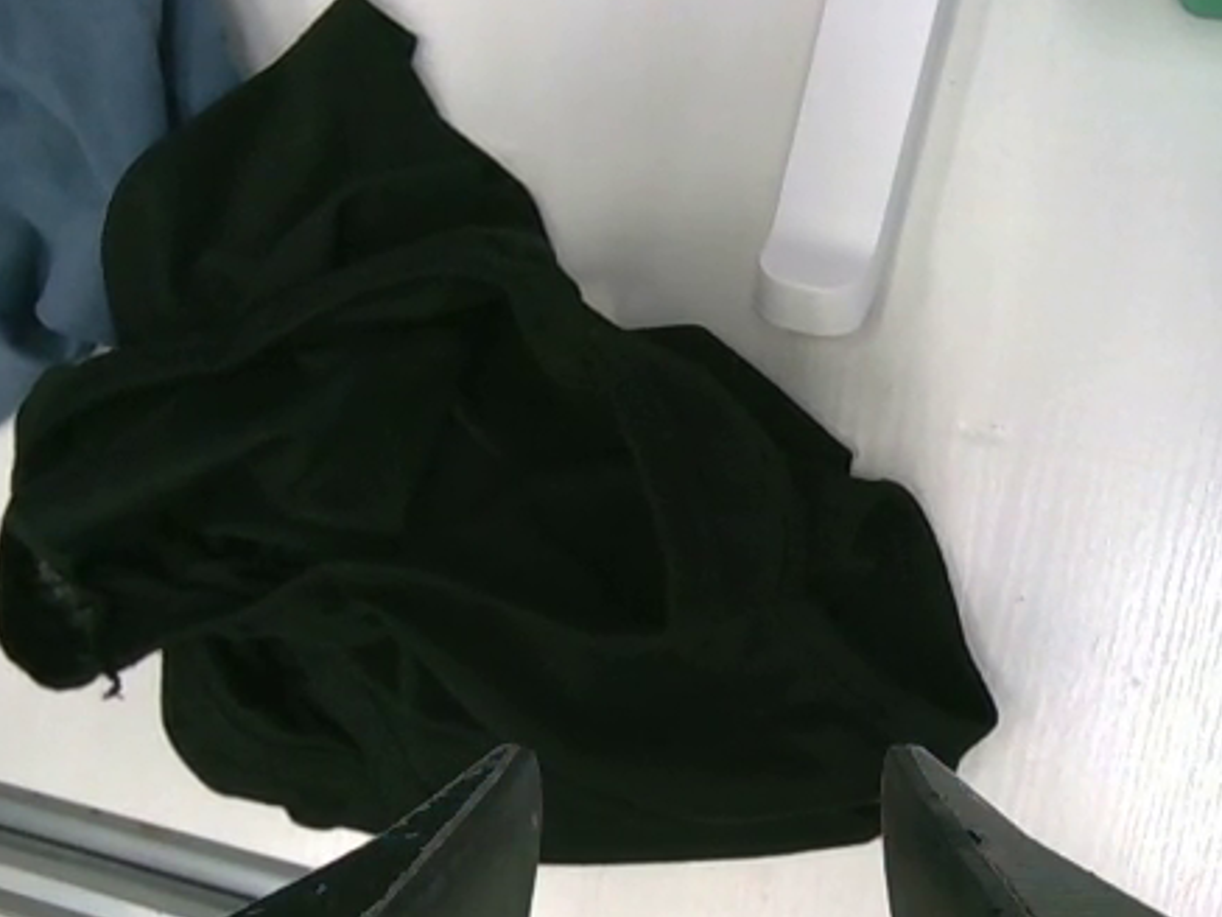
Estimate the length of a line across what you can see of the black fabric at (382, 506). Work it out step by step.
Actual size ≈ 25.5 cm
Edge pixels: (104, 249), (758, 852)
Size in the image = √((758 − 104)² + (852 − 249)²) = 890 px
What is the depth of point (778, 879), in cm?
32.7
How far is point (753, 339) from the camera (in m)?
0.31
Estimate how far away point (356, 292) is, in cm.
26.3
